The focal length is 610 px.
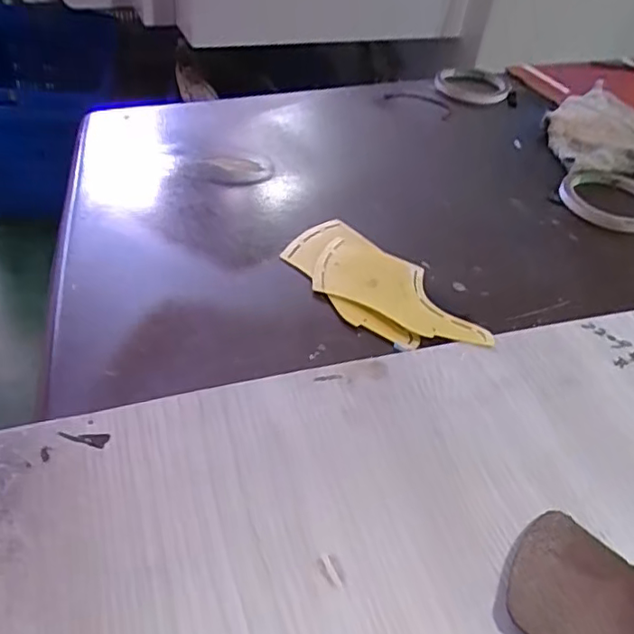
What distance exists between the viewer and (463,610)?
0.269m

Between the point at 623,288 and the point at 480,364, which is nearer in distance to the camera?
the point at 480,364

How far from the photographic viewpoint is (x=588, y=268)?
0.494 metres

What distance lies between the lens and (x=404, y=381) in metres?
0.370

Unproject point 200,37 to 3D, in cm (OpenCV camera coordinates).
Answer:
(-31.9, -75.7, 169.4)

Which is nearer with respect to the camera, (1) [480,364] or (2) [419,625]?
(2) [419,625]

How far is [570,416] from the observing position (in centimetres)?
36.4

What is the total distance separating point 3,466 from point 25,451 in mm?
13

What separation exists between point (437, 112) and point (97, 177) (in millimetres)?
461

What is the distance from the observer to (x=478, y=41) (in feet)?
5.422

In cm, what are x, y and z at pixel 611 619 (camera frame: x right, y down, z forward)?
(13.2, 13.5, 26.7)

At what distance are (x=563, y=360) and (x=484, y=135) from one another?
14.80 inches

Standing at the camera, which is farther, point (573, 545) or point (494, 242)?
point (494, 242)

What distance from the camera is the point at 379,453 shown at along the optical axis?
0.329 m

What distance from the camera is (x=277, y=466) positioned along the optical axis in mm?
313

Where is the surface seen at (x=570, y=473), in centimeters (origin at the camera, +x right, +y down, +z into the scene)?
(13.9, 8.6, 33.3)

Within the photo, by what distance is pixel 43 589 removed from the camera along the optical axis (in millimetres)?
254

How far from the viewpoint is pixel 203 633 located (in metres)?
0.248

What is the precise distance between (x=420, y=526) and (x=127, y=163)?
0.666 m

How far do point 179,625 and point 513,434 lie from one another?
0.206 meters

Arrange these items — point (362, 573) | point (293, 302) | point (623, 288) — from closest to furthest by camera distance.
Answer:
point (362, 573), point (293, 302), point (623, 288)

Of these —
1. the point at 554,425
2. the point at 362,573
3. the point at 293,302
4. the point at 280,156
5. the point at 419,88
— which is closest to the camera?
the point at 362,573

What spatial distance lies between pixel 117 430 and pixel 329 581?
0.137 meters
